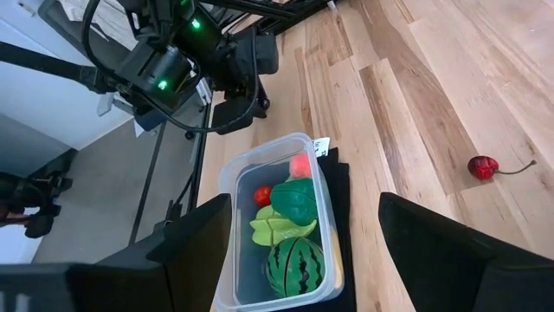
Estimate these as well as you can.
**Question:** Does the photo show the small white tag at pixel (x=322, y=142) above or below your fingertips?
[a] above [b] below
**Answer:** [a]

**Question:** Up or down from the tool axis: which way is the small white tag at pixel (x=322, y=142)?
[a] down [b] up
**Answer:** [a]

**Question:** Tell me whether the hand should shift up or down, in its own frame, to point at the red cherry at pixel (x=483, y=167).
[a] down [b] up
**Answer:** [a]

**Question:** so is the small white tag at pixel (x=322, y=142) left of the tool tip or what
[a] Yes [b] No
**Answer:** [b]

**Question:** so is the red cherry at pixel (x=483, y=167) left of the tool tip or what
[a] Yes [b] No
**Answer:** [b]

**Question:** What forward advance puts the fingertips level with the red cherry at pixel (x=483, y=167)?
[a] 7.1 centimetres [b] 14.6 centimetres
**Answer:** [b]

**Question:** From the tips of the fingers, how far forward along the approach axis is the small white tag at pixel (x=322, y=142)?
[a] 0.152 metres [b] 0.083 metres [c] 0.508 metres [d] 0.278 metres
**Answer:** [d]

